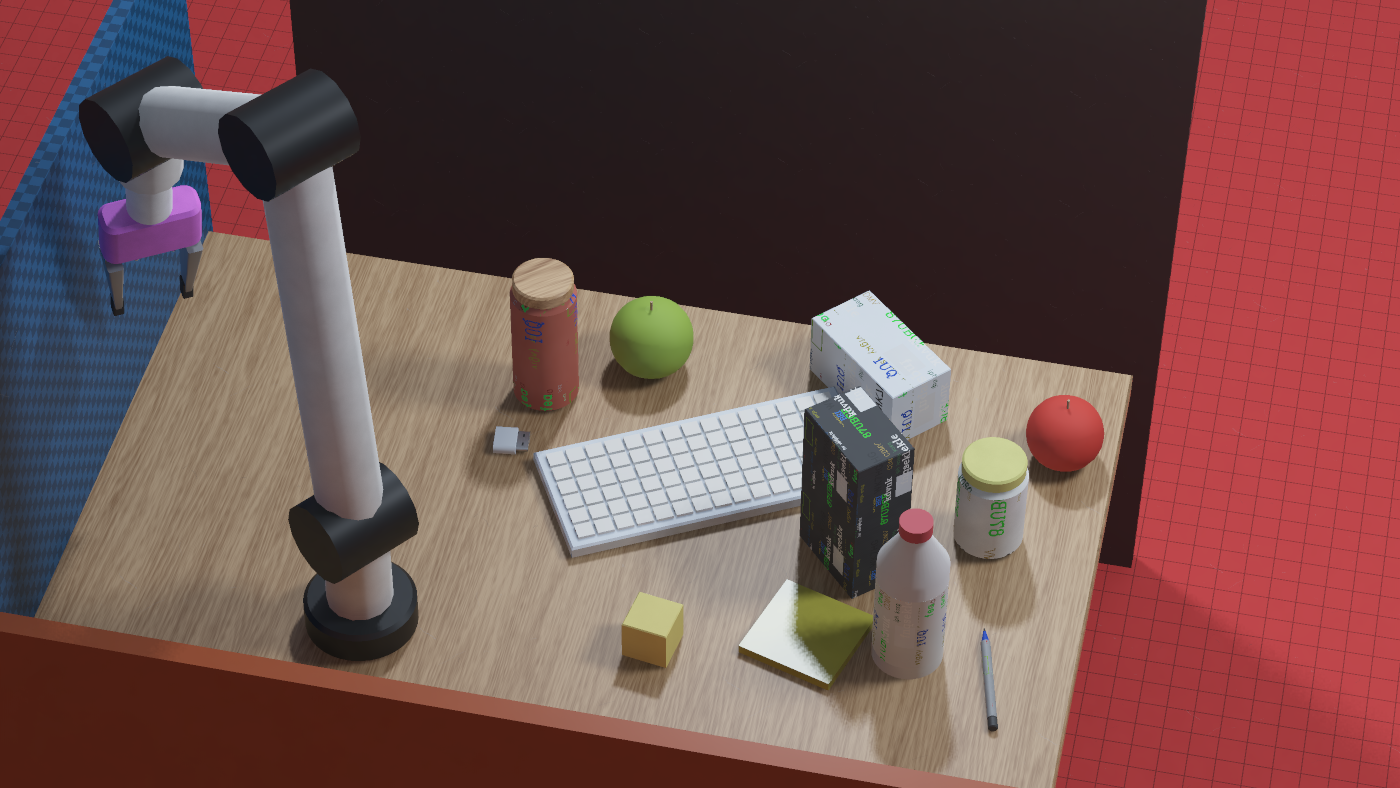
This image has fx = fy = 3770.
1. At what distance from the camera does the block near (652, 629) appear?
Somewhere near 336 centimetres.
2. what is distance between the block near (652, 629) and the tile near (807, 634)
~15 centimetres
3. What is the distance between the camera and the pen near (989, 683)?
About 337 centimetres.
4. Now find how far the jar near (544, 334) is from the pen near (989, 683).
Roughly 54 centimetres in a straight line.
